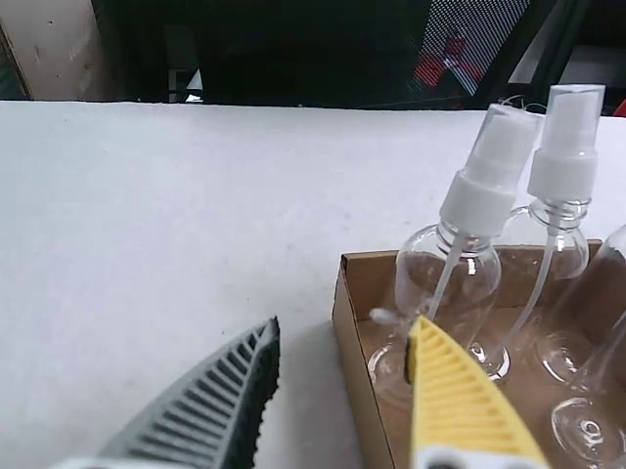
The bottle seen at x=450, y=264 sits 168 mm from the camera.
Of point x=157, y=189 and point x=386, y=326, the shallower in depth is point x=386, y=326.
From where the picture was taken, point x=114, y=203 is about 332 mm away.
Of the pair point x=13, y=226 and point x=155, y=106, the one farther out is point x=155, y=106.
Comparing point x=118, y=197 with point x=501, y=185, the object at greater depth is point x=118, y=197.
